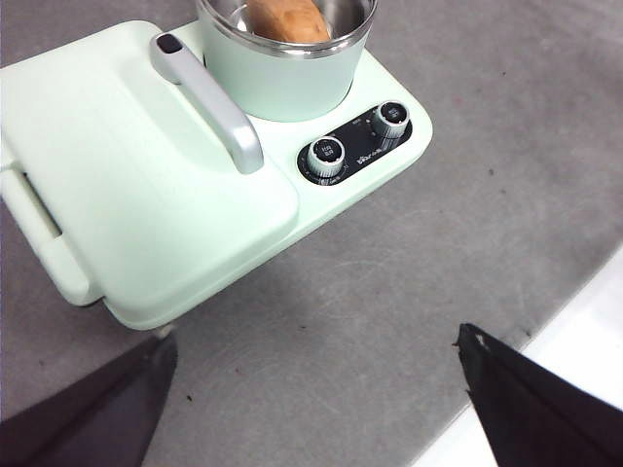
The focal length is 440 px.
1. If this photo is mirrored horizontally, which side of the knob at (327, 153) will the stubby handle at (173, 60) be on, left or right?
right
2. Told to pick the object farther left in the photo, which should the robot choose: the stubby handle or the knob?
the stubby handle
